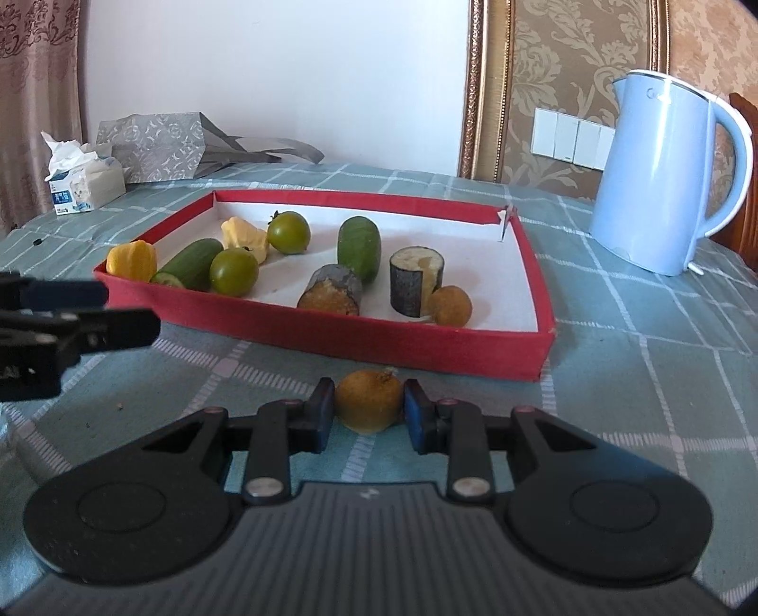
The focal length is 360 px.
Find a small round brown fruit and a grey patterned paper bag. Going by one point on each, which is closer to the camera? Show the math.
Small round brown fruit: at (451, 309), depth ≈ 20.2 cm
Grey patterned paper bag: at (164, 146), depth ≈ 50.4 cm
Comparison: 20.2 < 50.4
Closer to the camera: small round brown fruit
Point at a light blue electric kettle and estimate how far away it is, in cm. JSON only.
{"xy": [648, 214], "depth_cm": 29.8}
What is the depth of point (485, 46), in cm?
47.4
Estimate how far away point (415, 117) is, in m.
0.670
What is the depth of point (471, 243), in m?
0.315
